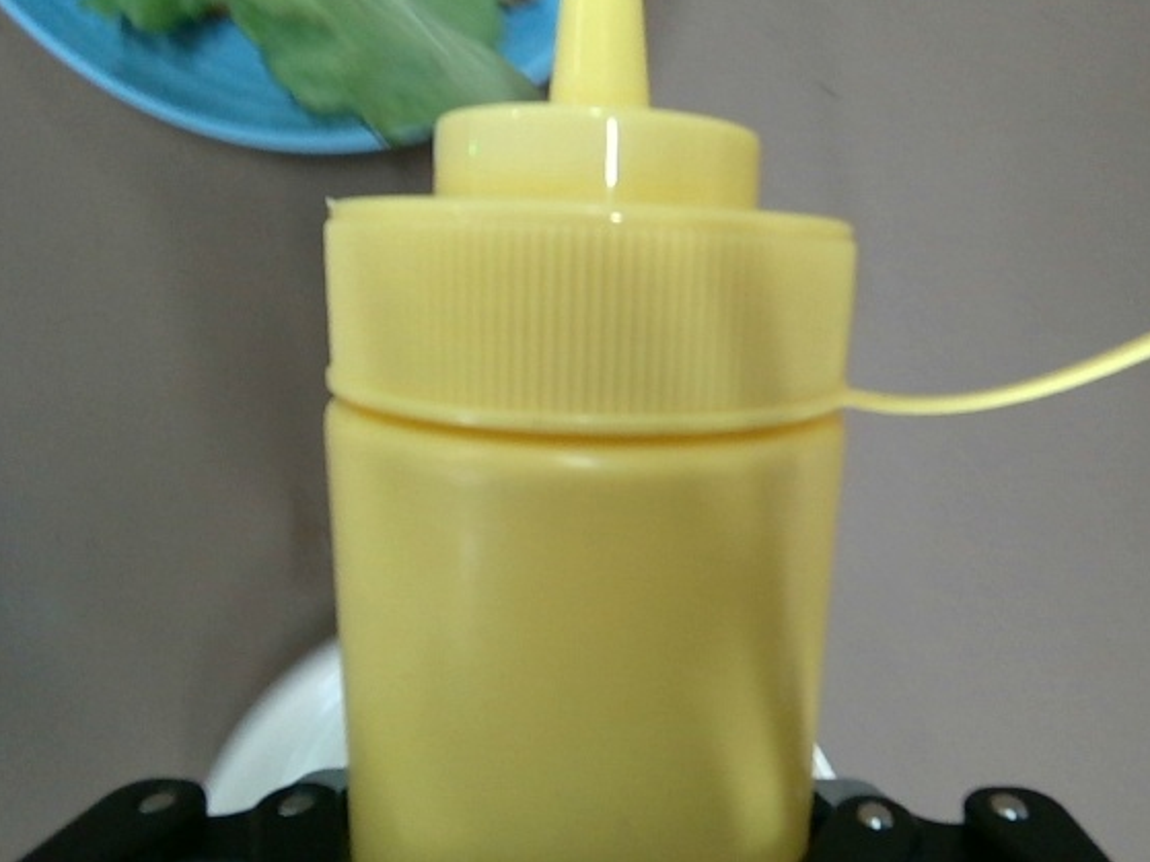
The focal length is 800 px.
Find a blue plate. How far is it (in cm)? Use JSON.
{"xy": [200, 79], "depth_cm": 21.4}
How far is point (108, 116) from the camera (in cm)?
22.4
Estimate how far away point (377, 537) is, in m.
0.074
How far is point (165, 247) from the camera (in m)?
0.229
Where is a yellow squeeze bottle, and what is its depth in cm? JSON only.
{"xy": [589, 350], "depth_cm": 6.5}
